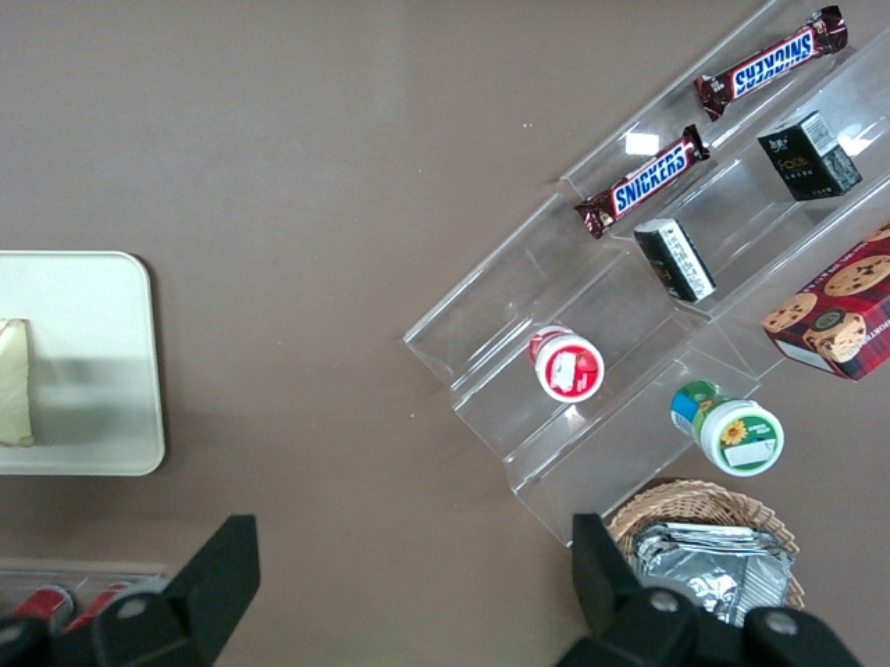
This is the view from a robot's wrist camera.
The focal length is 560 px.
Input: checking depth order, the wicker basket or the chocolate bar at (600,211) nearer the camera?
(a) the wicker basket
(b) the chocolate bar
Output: b
